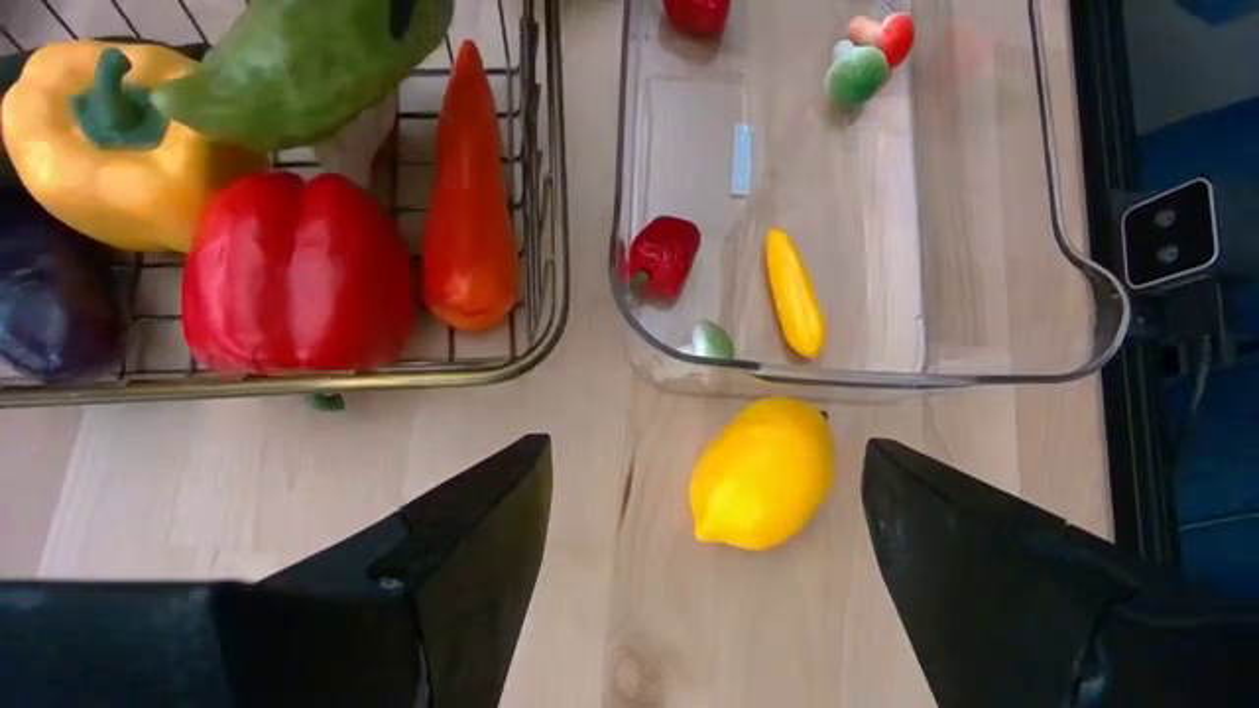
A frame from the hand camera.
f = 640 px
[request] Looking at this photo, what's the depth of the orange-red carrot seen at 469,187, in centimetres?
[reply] That's 26.7 cm.
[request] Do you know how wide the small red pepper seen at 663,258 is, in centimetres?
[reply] Around 2.8 cm, I'd say.
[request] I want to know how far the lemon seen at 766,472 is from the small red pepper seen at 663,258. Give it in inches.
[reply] Somewhere around 4.0 in.
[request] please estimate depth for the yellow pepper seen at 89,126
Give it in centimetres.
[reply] Somewhere near 22.6 cm.
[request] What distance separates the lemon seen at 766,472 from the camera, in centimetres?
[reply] The camera is 25.0 cm from the lemon seen at 766,472.
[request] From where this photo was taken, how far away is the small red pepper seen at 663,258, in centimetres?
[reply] The depth is 28.1 cm.
